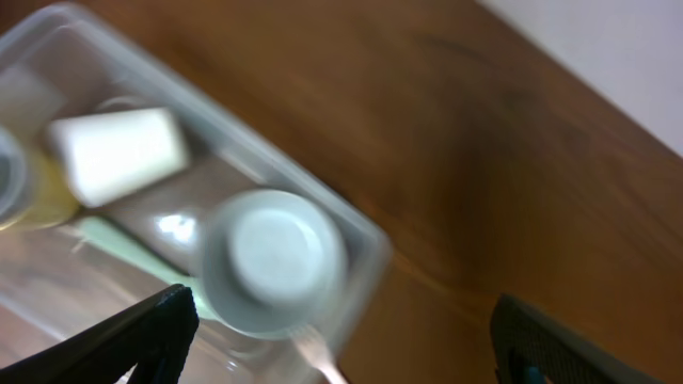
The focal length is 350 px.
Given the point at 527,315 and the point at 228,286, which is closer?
the point at 527,315

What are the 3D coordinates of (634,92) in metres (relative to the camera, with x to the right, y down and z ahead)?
(0.354, -0.118, 0.409)

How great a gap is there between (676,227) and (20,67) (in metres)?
0.773

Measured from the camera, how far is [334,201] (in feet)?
1.210

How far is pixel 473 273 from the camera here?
0.389 metres

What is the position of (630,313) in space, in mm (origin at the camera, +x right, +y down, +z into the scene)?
(356, 150, 419)

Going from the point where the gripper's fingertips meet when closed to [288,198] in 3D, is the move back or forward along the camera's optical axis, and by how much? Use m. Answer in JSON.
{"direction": "forward", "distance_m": 0.203}

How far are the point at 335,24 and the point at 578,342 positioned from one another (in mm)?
401

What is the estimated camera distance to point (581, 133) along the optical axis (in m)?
0.439

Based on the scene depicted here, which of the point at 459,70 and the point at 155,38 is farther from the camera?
the point at 459,70

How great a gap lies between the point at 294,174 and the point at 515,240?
27.0 cm

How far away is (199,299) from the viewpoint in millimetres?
326

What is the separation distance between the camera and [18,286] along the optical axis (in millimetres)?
308

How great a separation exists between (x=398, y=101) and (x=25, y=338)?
428 mm

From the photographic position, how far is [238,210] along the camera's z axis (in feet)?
1.061

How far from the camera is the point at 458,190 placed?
39.8 cm

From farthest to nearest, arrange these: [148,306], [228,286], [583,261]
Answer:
[583,261]
[228,286]
[148,306]

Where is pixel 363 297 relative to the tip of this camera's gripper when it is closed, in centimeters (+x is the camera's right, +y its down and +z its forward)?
(2.6, 7.7, 26.9)

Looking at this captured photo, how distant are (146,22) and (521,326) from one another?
1.389 ft

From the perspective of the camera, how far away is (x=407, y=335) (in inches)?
14.42

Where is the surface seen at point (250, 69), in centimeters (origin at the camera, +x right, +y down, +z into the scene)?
(-9.5, -13.0, 37.2)

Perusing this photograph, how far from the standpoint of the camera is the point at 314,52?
15.27 inches

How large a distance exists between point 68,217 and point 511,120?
48.2cm

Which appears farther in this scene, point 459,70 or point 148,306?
point 459,70

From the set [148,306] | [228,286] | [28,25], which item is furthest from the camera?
[28,25]

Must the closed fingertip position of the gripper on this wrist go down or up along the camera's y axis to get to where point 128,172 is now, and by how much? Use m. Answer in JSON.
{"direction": "up", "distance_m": 0.050}

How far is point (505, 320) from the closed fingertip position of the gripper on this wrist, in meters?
0.043
